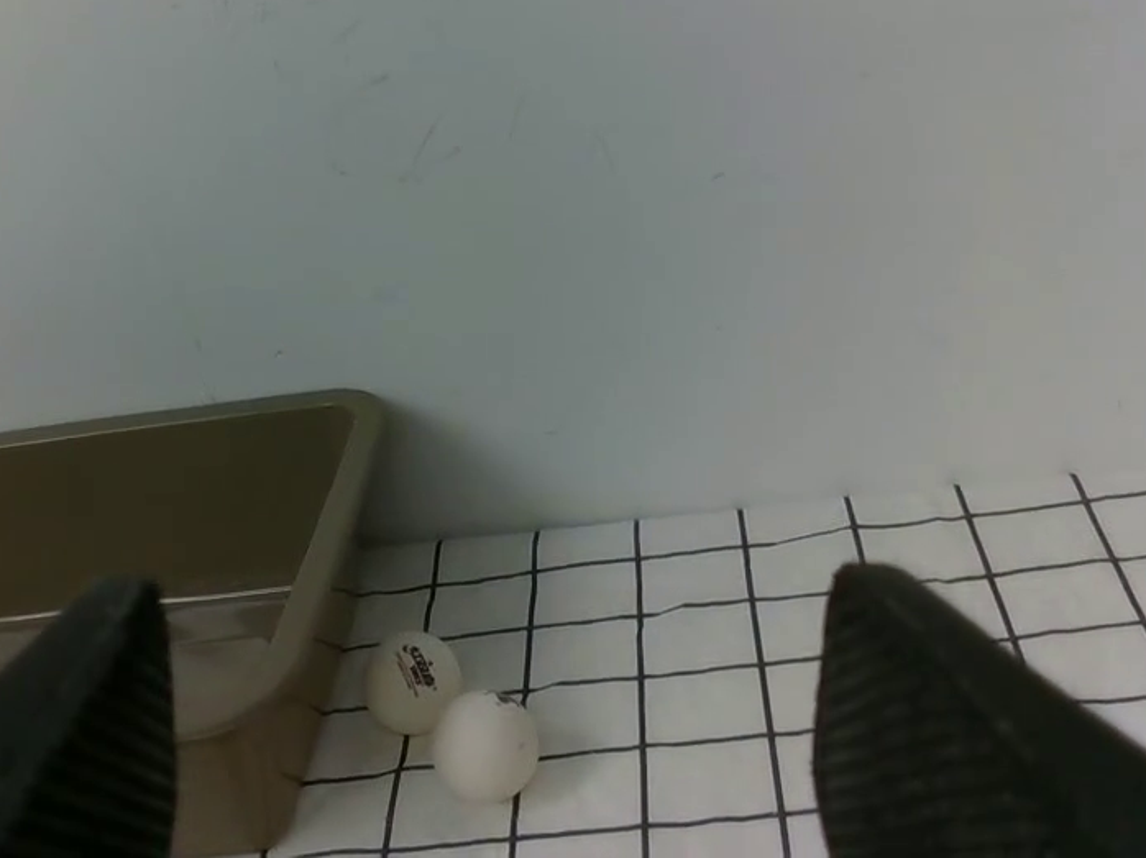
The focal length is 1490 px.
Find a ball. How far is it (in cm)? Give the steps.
Location: (485, 745)
Edges: (432, 746), (537, 746)
Size in pixels = 537 − 432 = 105 px
Physical size ≈ 3.9 cm
Depth = focal length × physical size / size in pixels = 1490 × 3.9 / 105 = 55.3 cm
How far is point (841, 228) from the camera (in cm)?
61.3
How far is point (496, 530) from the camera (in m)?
0.714
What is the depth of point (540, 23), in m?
0.595
